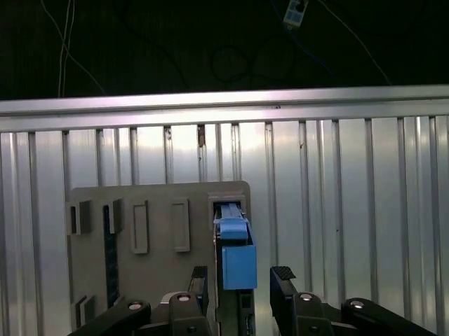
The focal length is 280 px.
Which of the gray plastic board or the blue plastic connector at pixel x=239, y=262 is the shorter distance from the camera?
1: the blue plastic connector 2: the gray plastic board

1

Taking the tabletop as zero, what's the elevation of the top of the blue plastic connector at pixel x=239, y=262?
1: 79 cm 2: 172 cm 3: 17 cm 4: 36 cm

3

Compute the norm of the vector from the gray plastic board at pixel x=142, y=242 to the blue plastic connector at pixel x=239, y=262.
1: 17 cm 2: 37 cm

1

